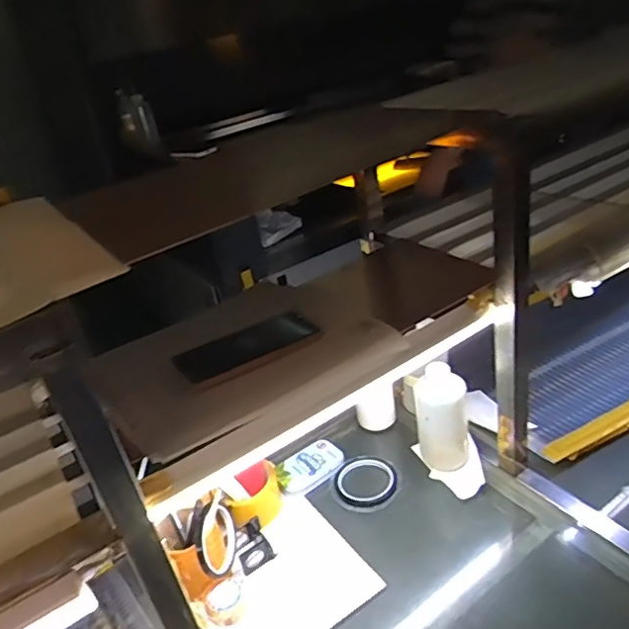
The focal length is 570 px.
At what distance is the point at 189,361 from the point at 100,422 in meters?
0.21

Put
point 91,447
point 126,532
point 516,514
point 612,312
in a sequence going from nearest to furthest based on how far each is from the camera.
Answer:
point 91,447, point 126,532, point 516,514, point 612,312

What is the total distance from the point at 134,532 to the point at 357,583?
386mm

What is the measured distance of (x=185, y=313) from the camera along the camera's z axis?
2212mm

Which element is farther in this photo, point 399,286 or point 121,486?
point 399,286

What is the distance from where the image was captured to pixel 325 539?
81.8 centimetres

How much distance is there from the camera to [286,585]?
2.514 feet

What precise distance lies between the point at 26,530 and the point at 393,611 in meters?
0.45

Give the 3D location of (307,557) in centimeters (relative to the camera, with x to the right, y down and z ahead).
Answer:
(-1.1, 34.0, 79.9)

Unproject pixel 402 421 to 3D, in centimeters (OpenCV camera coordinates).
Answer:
(15.7, 19.3, 102.9)

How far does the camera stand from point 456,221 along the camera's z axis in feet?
3.19

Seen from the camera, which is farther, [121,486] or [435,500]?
[435,500]

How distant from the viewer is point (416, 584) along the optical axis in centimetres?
73.4

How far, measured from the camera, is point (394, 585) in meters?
0.73

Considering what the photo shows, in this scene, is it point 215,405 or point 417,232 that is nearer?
point 215,405

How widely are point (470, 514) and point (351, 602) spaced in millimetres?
214

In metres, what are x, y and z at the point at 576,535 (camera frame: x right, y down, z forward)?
(0.345, 0.292, 0.759)

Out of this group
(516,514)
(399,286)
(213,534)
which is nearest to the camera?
(213,534)

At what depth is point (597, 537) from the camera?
75.1cm

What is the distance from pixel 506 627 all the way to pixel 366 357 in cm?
36.2

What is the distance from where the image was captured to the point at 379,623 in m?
0.69

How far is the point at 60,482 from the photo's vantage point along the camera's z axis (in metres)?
0.52

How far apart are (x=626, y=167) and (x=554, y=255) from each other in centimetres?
34.1
